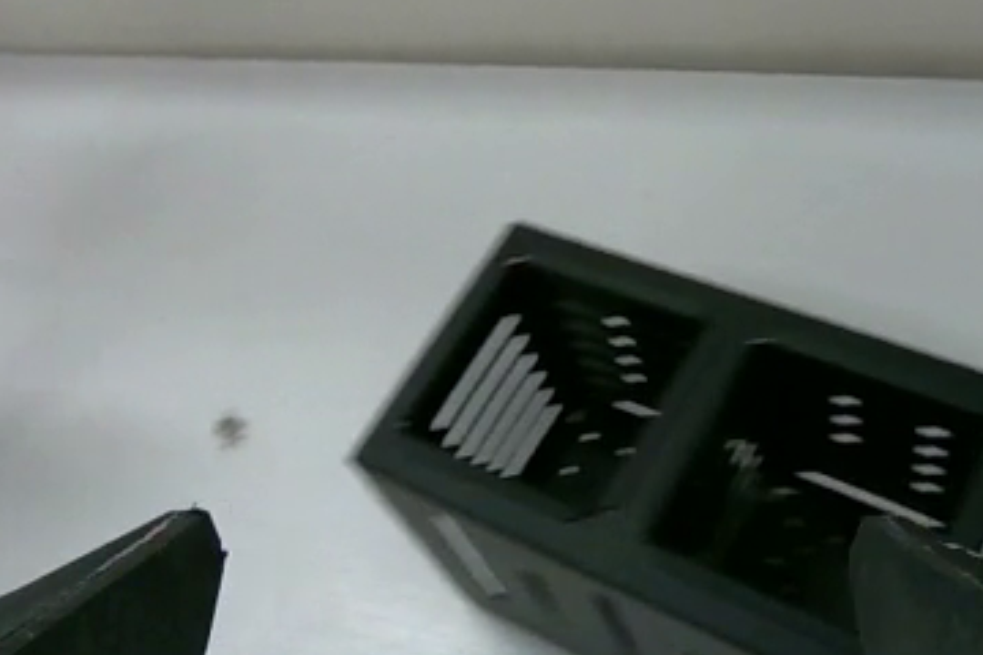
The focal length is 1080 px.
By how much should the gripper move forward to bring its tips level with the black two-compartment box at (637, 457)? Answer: 4.6 inches
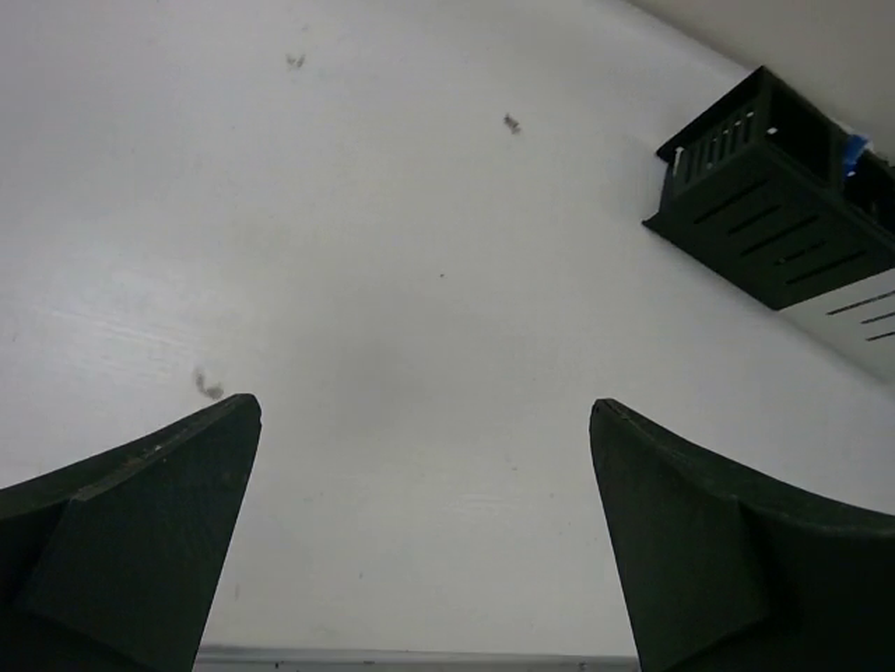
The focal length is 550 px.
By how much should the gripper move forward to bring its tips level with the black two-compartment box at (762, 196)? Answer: 12.1 inches
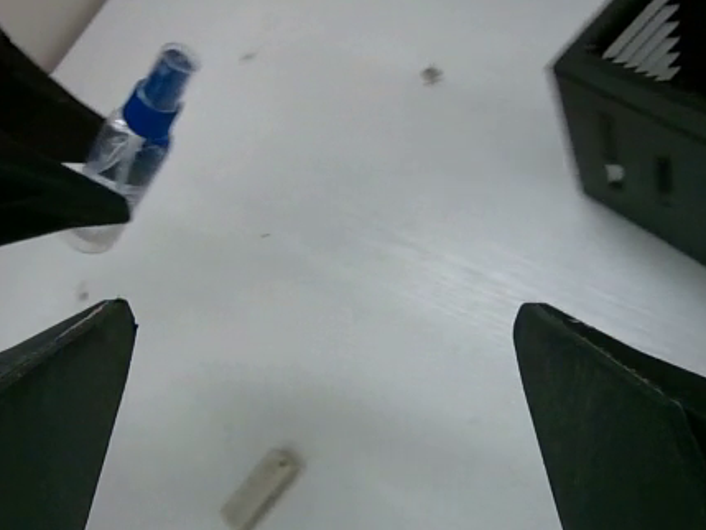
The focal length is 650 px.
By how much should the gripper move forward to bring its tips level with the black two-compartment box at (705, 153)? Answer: 4.8 inches
